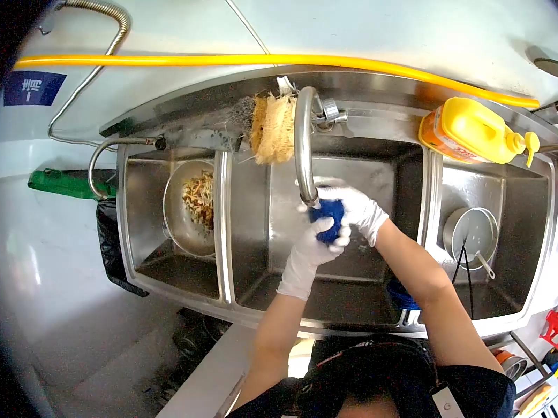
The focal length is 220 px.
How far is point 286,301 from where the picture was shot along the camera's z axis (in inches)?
14.55

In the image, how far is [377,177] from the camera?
675 millimetres

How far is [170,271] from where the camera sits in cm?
77.8

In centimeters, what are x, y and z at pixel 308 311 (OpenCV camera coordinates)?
(7.5, 27.7, 52.7)

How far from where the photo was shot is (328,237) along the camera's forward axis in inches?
14.39

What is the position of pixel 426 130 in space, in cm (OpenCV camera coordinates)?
(28.3, -16.1, 32.5)

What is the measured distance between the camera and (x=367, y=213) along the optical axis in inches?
14.78

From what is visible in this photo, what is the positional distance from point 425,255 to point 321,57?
379 millimetres

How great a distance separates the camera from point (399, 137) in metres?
0.393

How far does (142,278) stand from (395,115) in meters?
1.058

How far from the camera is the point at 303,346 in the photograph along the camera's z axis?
3.175 feet

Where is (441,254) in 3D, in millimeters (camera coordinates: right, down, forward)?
(593, 163, 606)

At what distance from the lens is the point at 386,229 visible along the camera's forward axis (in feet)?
1.155

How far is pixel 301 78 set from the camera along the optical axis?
0.392 m
